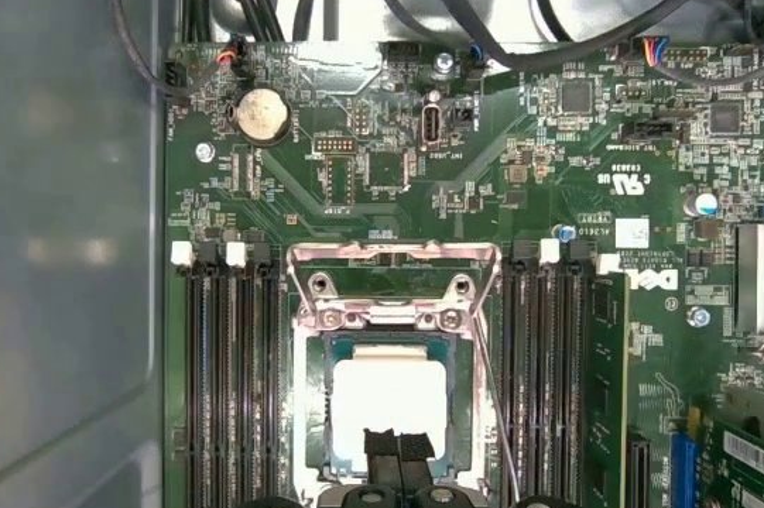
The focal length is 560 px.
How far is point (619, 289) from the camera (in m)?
0.19
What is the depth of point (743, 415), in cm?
18.6
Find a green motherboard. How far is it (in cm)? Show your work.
Position in the image: (390, 213)
Opposite edges: (166, 304), (762, 308)
Size in pixels = √((762 - 166)² + (308 - 304)²) = 596 px
Physical size ≈ 23.2 cm
Distance = focal length × physical size / size in pixels = 560 × 23.2 / 596 = 21.8 cm
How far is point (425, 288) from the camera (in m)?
0.22
